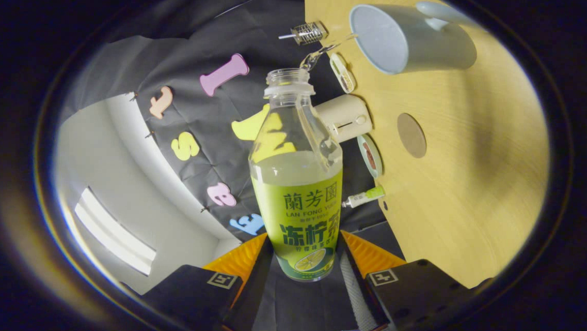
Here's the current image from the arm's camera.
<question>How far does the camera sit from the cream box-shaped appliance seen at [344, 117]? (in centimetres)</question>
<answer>44.1</answer>
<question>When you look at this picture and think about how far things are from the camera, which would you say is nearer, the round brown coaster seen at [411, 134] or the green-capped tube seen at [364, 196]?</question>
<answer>round brown coaster</answer>
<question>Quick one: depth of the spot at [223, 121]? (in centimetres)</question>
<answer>84.9</answer>
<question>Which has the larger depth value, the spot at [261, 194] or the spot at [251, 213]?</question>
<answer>spot at [251, 213]</answer>
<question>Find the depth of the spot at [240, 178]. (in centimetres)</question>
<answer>104.3</answer>
